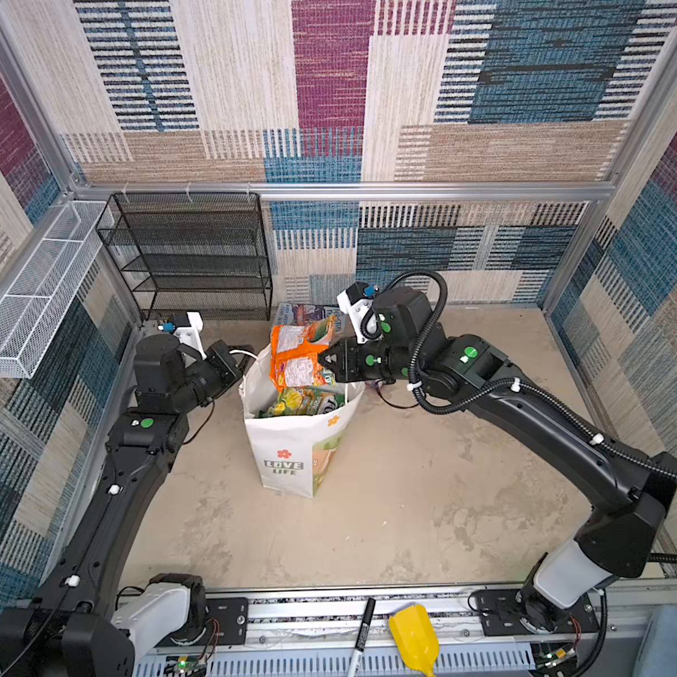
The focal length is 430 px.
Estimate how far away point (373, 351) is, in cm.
60.6
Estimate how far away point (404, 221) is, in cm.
107.8
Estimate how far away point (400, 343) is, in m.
0.55
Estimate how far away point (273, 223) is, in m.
1.07
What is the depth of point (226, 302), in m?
1.25
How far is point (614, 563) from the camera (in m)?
0.47
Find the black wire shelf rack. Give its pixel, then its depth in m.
(164, 238), 1.072 m
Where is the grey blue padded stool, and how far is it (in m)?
(669, 646), 0.695 m
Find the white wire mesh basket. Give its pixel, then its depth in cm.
(59, 257), 86.1 cm
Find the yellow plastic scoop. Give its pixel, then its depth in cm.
(414, 632), 73.3 cm
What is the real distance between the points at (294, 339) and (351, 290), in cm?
15.5
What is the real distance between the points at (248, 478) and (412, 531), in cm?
34.9
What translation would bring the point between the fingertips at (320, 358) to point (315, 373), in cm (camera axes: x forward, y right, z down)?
0.1, -0.8, 2.4
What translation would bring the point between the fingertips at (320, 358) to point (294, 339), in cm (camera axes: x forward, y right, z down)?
3.7, -4.5, -3.2
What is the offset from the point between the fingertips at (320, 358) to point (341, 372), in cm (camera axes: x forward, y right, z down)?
-9.7, 3.2, 1.9
